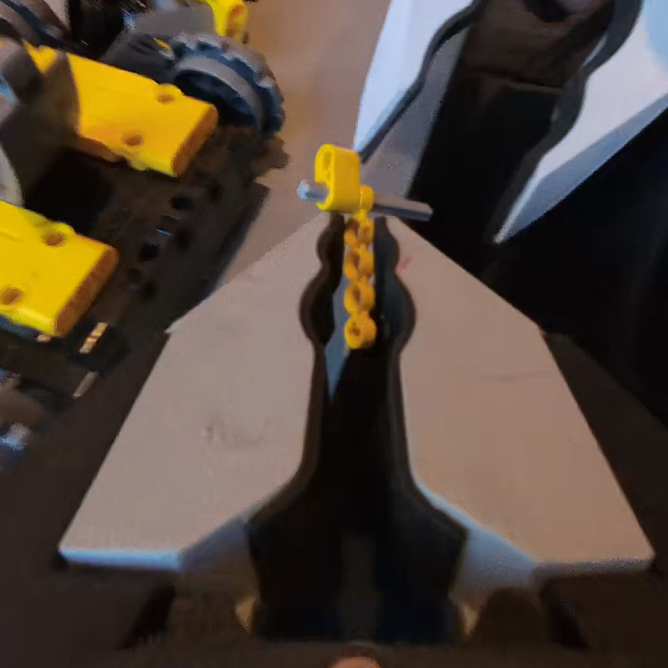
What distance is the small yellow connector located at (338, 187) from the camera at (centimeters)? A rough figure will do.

It's about 13cm away.

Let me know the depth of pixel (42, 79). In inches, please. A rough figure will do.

Roughly 5in from the viewpoint.

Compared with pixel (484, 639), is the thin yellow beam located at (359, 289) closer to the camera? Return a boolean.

False

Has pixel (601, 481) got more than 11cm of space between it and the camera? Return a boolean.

False

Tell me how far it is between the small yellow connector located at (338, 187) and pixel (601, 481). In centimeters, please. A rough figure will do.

Around 9cm, point to point.

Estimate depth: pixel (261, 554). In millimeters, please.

The camera is 72mm from pixel (261, 554).

